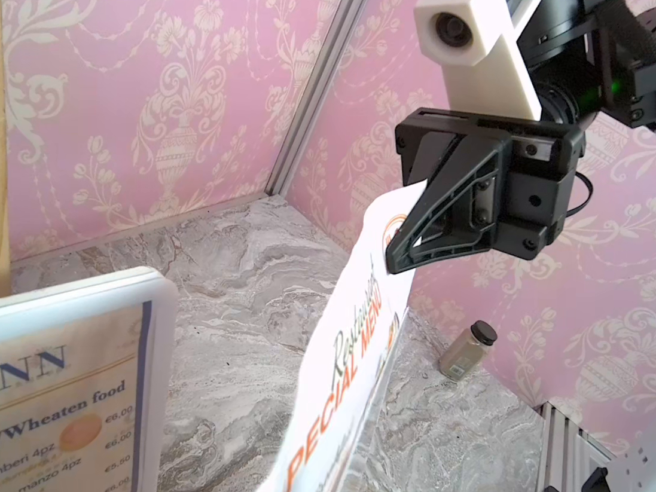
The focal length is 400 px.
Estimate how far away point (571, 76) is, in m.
0.263
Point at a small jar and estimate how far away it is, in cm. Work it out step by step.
Location: (473, 343)
Edge pixels: (445, 375), (489, 326)
Apparent size = sqrt((489 - 445)**2 + (375 - 326)**2) = 66 px
Actual size ~ 11.4 cm
Distance from the camera = focal length * actual size / apparent size = 400 * 11.4 / 66 = 69.1 cm
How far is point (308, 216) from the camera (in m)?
0.971
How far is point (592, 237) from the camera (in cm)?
68.4
